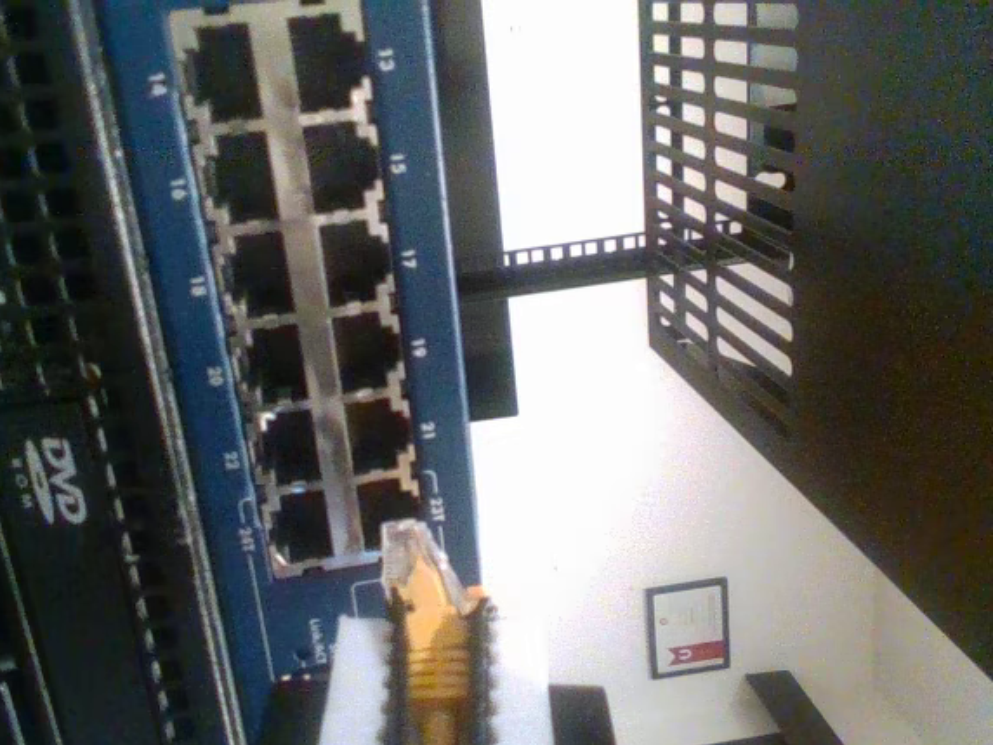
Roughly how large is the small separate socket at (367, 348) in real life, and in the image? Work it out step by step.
Real size ≈ 1.2 cm
Endpoints: (363, 313), (373, 387)
Size in the image = √((373 − 363)² + (387 − 313)²) = 75 px
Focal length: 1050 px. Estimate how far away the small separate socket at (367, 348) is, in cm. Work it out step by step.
Depth = focal length × real size ÷ size in the image = 1050 × 1.2 ÷ 75 = 16.8 cm
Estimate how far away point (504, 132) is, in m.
3.04
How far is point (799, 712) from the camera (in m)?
3.92
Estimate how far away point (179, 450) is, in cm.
15.9
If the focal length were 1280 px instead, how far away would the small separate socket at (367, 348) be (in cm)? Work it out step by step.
Depth = focal length × real size ÷ size in the image = 1280 × 1.2 ÷ 75 = 20.5 cm
